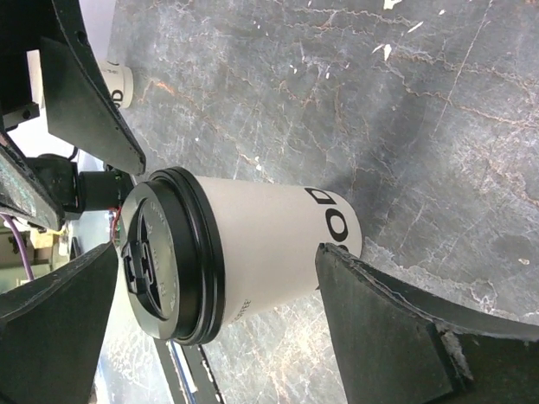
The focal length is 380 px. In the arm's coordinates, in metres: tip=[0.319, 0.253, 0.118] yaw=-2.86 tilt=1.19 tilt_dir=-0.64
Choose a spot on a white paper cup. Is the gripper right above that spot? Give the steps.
White paper cup: pixel (222, 237)
Spot straight below the gripper: (383, 232)
Error right in the image: about -0.009 m
Error up in the image: about 0.004 m
Image right, in the arm's axes = (cos(yaw), sin(yaw)) = (cos(-2.86), sin(-2.86)) = (-0.961, -0.278)
Image up, in the arm's axes = (-sin(yaw), cos(yaw)) = (0.278, -0.961)
Move = error right * image right + error up * image up = -0.009 * (-0.961, -0.278) + 0.004 * (0.278, -0.961) = (0.010, -0.001) m
Goal = tip + move = (0.319, 0.253) + (0.010, -0.001) = (0.329, 0.252) m
Length of the move = sqrt(0.010^2 + (-0.001)^2) = 0.010 m
Lined up (within 0.02 m)? 0.010 < 0.02, so yes
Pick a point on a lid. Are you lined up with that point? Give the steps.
Lid: pixel (169, 233)
Spot straight below the gripper: (383, 232)
Error right in the image: about -0.021 m
Error up in the image: about 0.005 m
Image right, in the arm's axes = (cos(yaw), sin(yaw)) = (cos(-2.86), sin(-2.86)) = (-0.961, -0.278)
Image up, in the arm's axes = (-sin(yaw), cos(yaw)) = (0.278, -0.961)
Move = error right * image right + error up * image up = -0.021 * (-0.961, -0.278) + 0.005 * (0.278, -0.961) = (0.022, 0.001) m
Goal = tip + move = (0.319, 0.253) + (0.022, 0.001) = (0.341, 0.254) m
Length of the move = sqrt(0.022^2 + 0.001^2) = 0.022 m
Lined up (within 0.02 m)? 0.022 >= 0.02, so no
